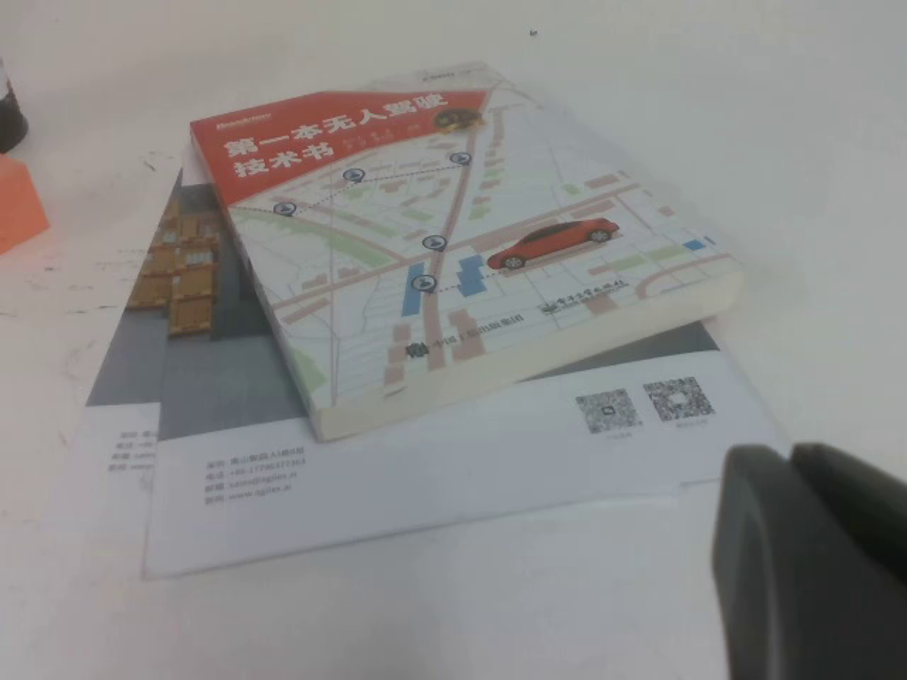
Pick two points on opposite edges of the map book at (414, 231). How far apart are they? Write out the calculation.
True size ≈ 18.0 cm
Endpoints: (256, 285), (621, 163)
Size in the image = √((621 − 256)² + (285 − 163)²) = 385 px
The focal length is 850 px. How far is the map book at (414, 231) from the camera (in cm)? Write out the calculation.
Distance = focal length × true size / size in the image = 850 × 18.0 / 385 = 39.7 cm
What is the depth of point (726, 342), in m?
0.335
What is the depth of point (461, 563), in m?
0.263
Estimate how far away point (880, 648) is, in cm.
6.5
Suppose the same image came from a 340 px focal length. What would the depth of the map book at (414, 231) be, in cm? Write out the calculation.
Distance = focal length × true size / size in the image = 340 × 18.0 / 385 = 15.9 cm
